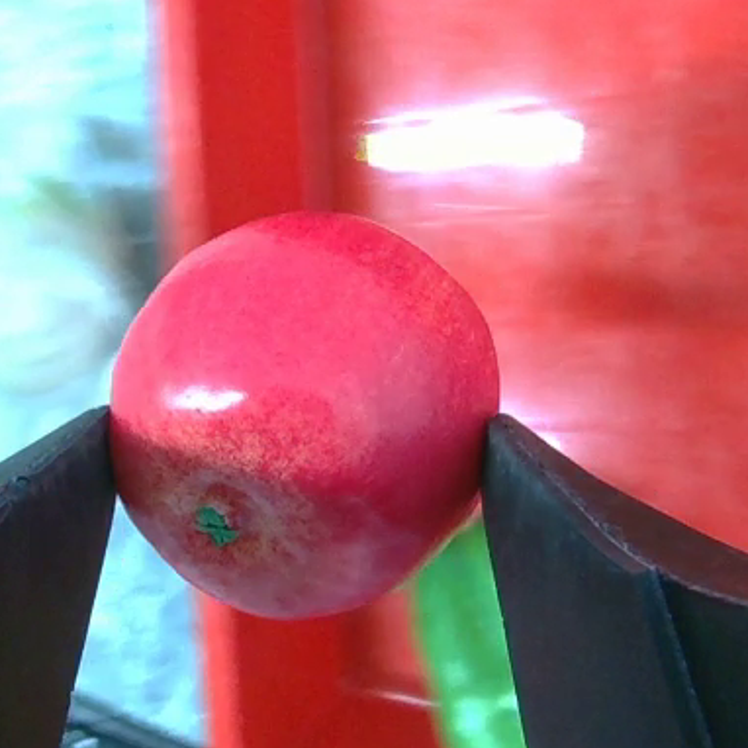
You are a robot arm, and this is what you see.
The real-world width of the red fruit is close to 7.0 cm.
